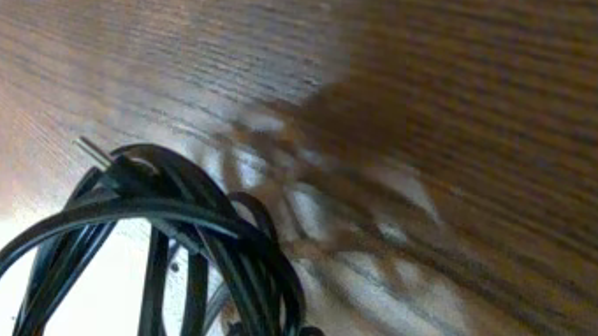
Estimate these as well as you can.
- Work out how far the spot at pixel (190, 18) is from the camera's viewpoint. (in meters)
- Roughly 0.135 meters.
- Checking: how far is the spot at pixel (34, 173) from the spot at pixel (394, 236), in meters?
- 0.206 meters
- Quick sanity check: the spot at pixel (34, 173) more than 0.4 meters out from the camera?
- no
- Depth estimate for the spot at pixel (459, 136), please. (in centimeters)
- 9.0 centimeters.
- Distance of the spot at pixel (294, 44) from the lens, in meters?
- Maybe 0.111 meters.
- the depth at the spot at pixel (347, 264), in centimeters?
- It's about 11.7 centimeters away.
